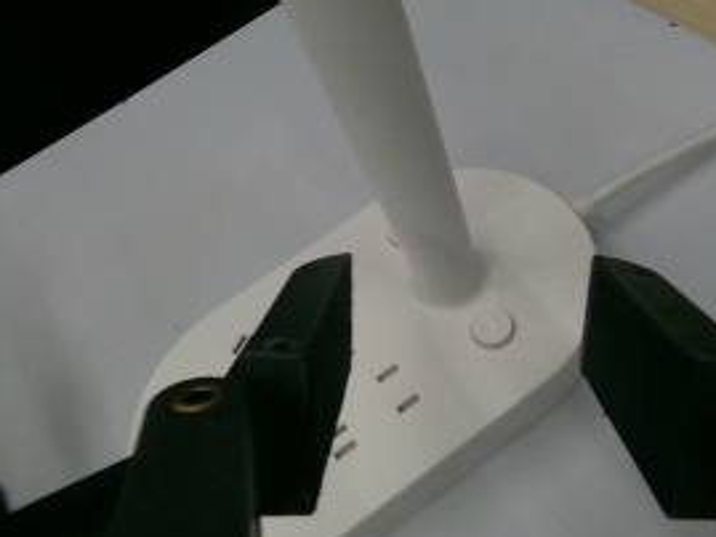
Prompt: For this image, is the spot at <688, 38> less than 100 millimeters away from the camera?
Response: No.

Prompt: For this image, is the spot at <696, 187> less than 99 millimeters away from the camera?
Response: No.

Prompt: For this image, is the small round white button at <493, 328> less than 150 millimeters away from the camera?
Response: No.

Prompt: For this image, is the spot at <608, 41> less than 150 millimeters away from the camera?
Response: No.

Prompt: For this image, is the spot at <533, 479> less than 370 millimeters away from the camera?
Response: Yes.

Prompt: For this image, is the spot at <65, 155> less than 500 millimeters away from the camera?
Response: Yes.

